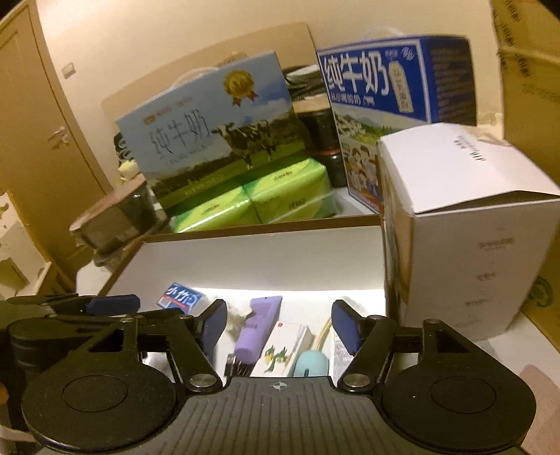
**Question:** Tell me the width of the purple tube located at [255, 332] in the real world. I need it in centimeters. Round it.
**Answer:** I'd say 3 centimeters.

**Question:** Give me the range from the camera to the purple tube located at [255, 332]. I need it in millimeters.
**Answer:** It's about 279 millimeters away.

